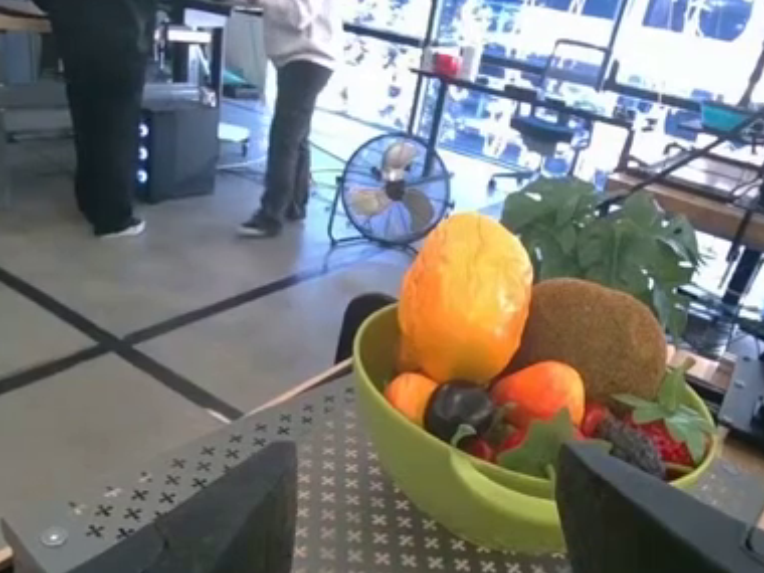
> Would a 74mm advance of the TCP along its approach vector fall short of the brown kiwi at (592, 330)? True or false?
True.
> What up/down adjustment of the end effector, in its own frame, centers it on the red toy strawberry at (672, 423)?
Down: 51mm.
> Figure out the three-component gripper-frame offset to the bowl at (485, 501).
Right: 23mm; down: 58mm; forward: 83mm.
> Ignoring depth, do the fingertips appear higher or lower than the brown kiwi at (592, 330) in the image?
Lower.
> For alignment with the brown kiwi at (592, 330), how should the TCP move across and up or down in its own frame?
Right: 77mm; down: 26mm.
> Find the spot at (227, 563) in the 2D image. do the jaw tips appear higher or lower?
Higher.
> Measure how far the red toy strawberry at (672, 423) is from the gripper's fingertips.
~169mm.
